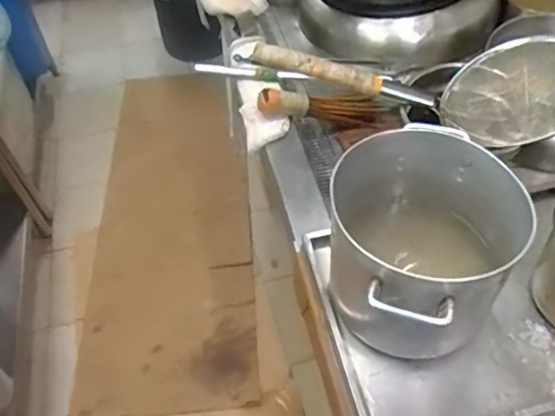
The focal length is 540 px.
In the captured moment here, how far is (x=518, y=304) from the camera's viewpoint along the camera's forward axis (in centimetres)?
87.1

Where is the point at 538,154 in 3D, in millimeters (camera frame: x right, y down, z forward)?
(564, -115, 1146)

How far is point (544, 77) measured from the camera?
92.3 cm

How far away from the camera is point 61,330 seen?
1.688 m

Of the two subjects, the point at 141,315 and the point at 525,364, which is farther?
the point at 141,315

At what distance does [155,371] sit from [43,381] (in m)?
0.354

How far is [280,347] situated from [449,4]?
1.074 m

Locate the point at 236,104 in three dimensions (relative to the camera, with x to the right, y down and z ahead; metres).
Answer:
(-0.110, -0.275, 1.427)

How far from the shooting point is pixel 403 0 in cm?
136.5

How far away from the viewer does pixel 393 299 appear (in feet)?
2.234

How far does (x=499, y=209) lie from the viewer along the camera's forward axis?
810 mm

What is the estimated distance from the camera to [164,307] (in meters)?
1.706

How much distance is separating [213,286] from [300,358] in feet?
1.196

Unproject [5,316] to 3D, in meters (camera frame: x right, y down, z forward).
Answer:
(-0.814, 0.324, 1.620)

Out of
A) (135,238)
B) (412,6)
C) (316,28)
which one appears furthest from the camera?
(135,238)

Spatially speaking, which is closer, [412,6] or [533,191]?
[533,191]

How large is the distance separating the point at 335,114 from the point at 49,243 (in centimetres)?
121.3

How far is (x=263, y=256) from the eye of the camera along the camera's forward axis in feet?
6.012

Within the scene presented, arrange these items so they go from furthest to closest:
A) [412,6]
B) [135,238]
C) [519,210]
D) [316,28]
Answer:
[135,238]
[316,28]
[412,6]
[519,210]

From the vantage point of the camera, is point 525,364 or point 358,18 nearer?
point 525,364

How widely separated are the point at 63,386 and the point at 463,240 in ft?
4.237

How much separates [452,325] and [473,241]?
164 mm

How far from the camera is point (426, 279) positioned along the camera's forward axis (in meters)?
0.645
